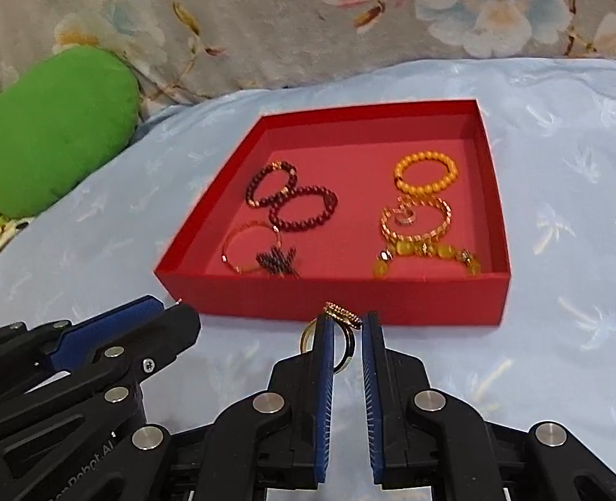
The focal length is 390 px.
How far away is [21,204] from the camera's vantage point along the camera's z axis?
52.2cm

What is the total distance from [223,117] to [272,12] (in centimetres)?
17.4

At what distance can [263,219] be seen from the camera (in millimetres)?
365

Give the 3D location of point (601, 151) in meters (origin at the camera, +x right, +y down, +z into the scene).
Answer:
(0.296, -0.098, 0.307)

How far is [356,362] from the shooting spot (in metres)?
0.24

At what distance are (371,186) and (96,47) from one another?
2.086 feet

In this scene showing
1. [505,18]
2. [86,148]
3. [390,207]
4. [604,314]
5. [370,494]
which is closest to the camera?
[370,494]

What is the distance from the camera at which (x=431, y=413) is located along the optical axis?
0.242 ft

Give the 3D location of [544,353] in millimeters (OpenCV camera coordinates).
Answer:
(142, 65, 201)

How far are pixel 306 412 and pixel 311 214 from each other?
0.921 ft

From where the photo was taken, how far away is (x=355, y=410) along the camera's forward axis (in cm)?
21.6

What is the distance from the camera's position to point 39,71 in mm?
540

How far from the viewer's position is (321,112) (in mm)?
404

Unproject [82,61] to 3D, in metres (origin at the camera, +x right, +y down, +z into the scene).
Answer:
(-0.429, -0.337, 0.577)

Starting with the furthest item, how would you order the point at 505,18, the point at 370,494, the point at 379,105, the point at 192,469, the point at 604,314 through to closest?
the point at 505,18
the point at 379,105
the point at 604,314
the point at 370,494
the point at 192,469

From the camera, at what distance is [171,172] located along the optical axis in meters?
0.48

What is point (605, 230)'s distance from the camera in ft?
0.81

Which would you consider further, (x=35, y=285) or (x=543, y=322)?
(x=35, y=285)

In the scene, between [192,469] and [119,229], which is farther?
[119,229]

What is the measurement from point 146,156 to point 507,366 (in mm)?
525

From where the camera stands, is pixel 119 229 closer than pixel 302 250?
No

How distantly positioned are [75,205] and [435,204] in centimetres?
48.7

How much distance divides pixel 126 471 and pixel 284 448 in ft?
0.11
